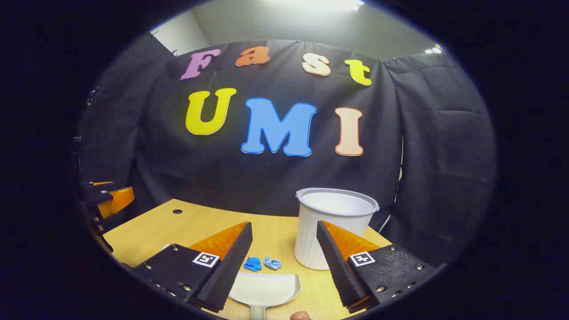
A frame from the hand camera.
the surface at (343, 147) or the white garbage bin located at (332, 218) farther away = surface at (343, 147)
which nearer the surface at (288, 244) or the surface at (377, 107) = surface at (288, 244)
the surface at (283, 105) camera range (meters) = 0.629
depth reading for the surface at (344, 145) (meters) = 0.671
